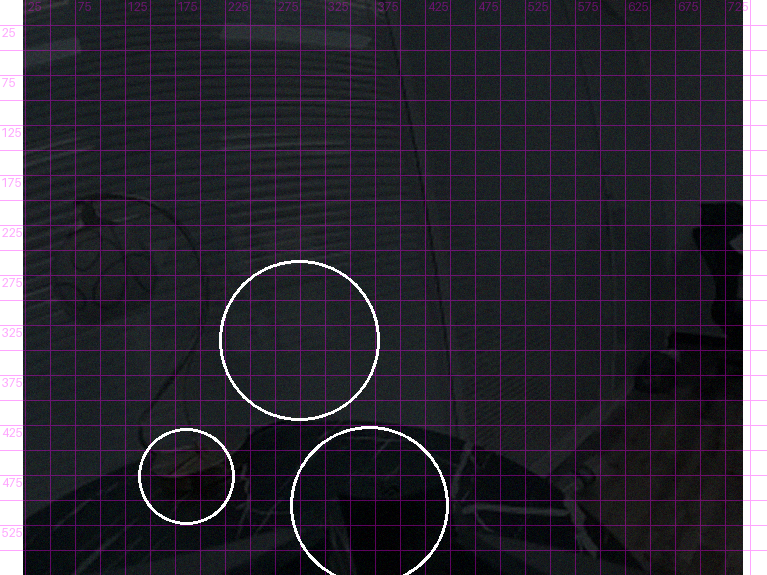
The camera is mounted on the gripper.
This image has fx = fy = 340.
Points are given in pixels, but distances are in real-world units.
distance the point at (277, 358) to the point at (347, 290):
20.2 cm
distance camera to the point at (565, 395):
117.2 cm
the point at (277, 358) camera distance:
63.5 cm
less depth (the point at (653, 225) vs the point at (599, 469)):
the point at (599, 469)
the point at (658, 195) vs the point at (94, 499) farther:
the point at (658, 195)
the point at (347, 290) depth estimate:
72.3 cm
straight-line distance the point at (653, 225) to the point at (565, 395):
131.2 cm
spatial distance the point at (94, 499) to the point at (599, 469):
144.0 cm
